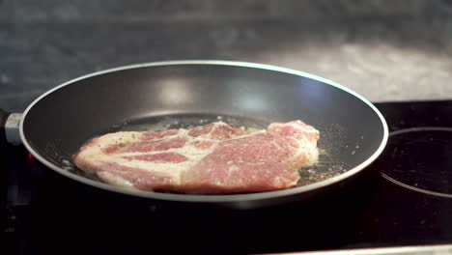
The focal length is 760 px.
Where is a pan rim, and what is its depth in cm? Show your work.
Pixel: (208, 196)
Endpoints: (19, 132), (387, 138)
Size in pixels = √((387 - 19)² + (138 - 132)²) = 368 px
Actual size ≈ 25.0 cm
Depth = focal length · actual size / size in pixels = 760 · 25.0 / 368 = 51.6 cm
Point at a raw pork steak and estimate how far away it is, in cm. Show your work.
Pixel: (202, 157)
Endpoints: (74, 163), (318, 154)
Size in pixels = √((318 - 74)² + (163 - 154)²) = 244 px
Actual size ≈ 20.1 cm
Depth = focal length · actual size / size in pixels = 760 · 20.1 / 244 = 62.6 cm
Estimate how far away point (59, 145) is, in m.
0.664
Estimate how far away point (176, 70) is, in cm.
77.3
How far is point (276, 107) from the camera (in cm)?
74.7
